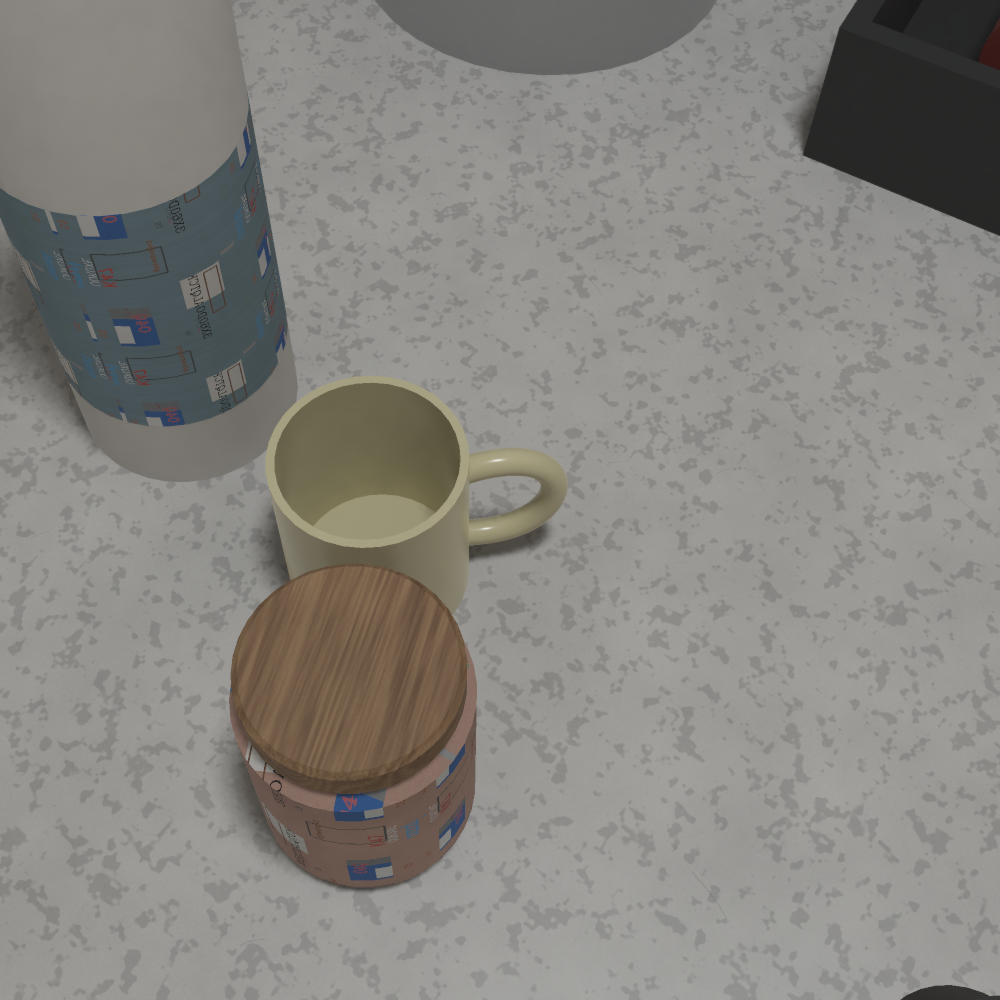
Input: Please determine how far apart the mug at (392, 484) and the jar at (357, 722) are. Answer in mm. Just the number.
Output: 165
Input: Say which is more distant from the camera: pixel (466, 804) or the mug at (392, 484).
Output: mug at (392, 484)
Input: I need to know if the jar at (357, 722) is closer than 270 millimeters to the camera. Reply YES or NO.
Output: NO.
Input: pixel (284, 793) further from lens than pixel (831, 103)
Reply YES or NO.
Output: NO.
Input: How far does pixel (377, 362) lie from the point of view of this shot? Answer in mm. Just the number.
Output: 592
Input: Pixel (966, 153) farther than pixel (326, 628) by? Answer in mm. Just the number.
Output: 198
